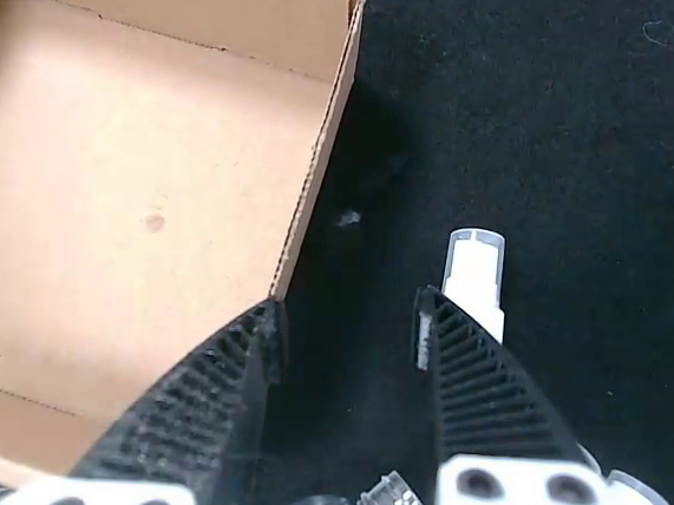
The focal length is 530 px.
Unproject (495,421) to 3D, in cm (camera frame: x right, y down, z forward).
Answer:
(2.7, 2.9, 9.3)

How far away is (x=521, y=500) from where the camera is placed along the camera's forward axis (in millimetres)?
76

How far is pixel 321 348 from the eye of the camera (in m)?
0.175

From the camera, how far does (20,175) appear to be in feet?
0.612

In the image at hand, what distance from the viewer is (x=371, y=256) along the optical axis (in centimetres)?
18.1

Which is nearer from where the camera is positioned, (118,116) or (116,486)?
(116,486)

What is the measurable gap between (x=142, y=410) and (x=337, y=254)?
0.097 meters

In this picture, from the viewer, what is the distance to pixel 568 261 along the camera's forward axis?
18.1 centimetres

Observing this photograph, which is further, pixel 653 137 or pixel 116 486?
pixel 653 137

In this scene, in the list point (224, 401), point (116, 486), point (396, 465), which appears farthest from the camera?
point (396, 465)

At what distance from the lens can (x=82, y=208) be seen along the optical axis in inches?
7.24

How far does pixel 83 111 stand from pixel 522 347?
0.173m

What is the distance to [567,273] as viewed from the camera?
0.592 ft

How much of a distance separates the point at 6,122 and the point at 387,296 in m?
0.149

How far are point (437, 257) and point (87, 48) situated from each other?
148 mm

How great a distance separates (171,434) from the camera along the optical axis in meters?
0.090

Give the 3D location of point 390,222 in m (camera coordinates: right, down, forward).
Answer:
(0.018, -0.010, 0.184)

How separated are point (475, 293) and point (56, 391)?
13.6 cm

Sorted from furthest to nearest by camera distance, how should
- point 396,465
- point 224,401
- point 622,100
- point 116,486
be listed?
point 622,100 → point 396,465 → point 224,401 → point 116,486

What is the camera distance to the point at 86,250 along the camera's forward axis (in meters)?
0.181

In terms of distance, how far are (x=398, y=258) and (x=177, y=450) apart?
10.9 centimetres

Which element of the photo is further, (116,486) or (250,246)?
(250,246)

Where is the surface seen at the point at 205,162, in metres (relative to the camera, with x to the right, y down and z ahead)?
(-0.046, -0.032, 0.187)
